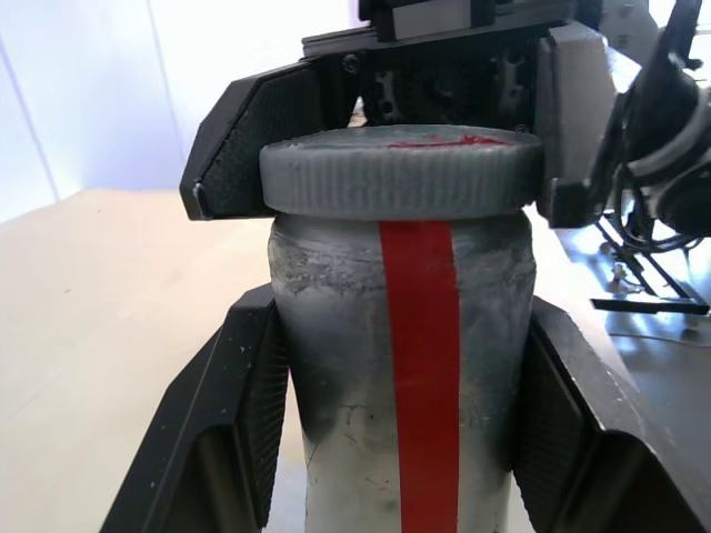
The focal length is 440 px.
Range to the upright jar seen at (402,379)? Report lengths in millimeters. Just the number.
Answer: 67
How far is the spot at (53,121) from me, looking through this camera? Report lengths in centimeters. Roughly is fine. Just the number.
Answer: 70
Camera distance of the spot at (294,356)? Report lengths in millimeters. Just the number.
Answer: 76
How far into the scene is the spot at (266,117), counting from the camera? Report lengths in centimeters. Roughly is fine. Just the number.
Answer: 8
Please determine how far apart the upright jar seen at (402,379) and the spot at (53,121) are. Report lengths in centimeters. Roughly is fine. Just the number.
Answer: 85
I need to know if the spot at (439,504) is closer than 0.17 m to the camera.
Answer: Yes
